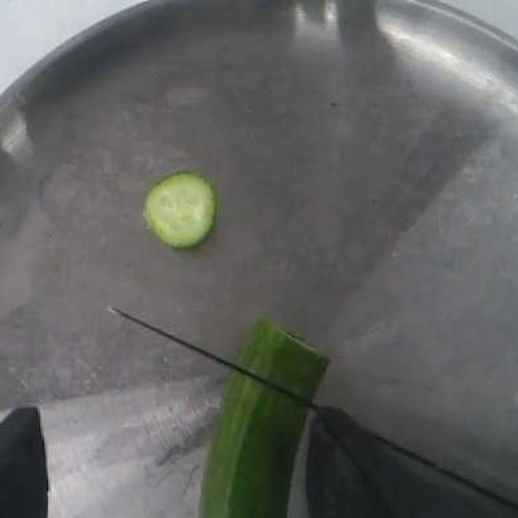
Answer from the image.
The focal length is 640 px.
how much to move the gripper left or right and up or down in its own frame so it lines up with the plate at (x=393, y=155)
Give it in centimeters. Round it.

Move the gripper 7 centimeters right and 4 centimeters up.

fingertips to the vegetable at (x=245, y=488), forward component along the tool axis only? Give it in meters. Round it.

Approx. 0.04 meters.

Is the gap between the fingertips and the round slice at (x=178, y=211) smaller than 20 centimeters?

Yes

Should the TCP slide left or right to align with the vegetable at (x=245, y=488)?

Right, I think.

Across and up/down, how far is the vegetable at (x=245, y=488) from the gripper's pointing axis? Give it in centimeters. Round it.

Shift 2 centimeters right and 4 centimeters down.

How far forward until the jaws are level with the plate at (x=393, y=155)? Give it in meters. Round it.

I'd say 0.12 meters.

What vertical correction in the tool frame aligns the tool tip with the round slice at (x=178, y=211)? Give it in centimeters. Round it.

You'd move 2 centimeters up.

